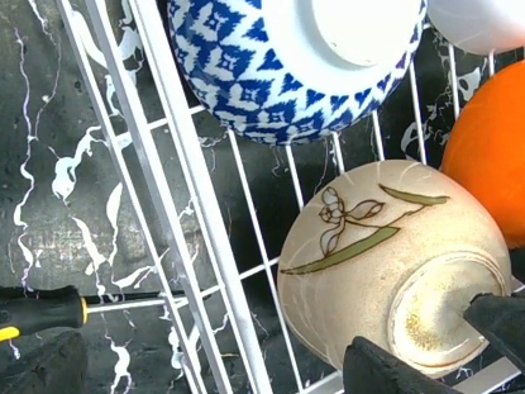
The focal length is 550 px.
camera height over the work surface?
It's 28.2 centimetres up.
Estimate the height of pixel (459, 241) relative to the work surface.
It's 11.2 centimetres up.
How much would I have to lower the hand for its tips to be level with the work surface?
The tips are 15.6 centimetres up.
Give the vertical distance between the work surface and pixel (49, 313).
It's 1.6 centimetres up.
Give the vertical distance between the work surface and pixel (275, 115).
It's 7.6 centimetres up.
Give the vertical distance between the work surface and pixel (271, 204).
It's 0.0 centimetres up.
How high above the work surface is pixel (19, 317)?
It's 1.8 centimetres up.
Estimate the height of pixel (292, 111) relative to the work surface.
Its height is 8.0 centimetres.
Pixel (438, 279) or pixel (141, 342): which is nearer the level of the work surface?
It's pixel (141, 342).
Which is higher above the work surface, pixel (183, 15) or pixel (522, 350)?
Pixel (522, 350) is higher.
